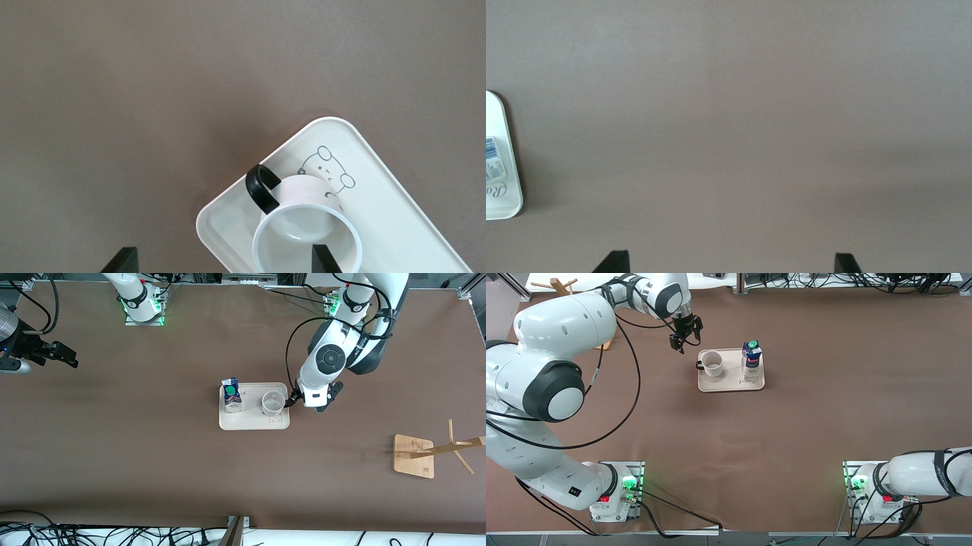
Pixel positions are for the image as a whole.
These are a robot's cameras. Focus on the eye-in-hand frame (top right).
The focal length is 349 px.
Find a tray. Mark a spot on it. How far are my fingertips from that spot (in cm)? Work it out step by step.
Where the fingertips would meet: pixel (735, 261), depth: about 16.4 cm
Tray: pixel (512, 189), depth: about 58.5 cm
Forward = object depth - fingertip depth = 58.5 - 16.4 = 42.1 cm
Right of the fingertips: about -40.8 cm
Down from the fingertips: about 3.2 cm
Straight-line distance = sqrt(forward^2 + right^2 + down^2) = sqrt(42.1^2 + (-40.8)^2 + 3.2^2) = 58.7 cm
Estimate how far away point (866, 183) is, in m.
0.59
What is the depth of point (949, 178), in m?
0.59
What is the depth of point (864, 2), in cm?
54.1
